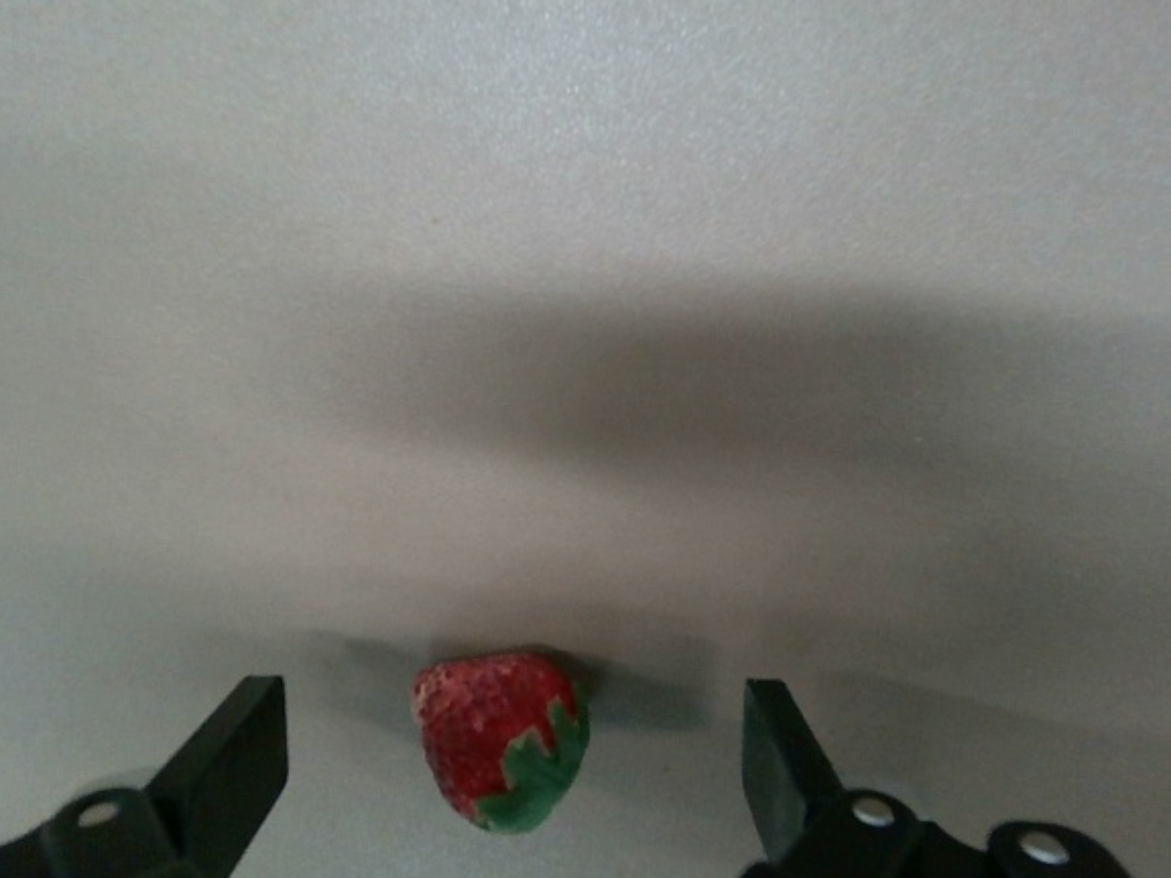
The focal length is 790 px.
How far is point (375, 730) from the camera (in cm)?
17.3
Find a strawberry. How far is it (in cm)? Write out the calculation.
Location: (503, 716)
Opposite edges: (483, 656), (534, 826)
Span in pixels = √((534 - 483)² + (826 - 656)²) = 177 px
Actual span ≈ 3.1 cm
Distance from the camera = focal length · actual span / span in pixels = 790 · 3.1 / 177 = 13.8 cm
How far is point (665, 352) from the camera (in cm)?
14.3
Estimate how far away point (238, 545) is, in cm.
16.7
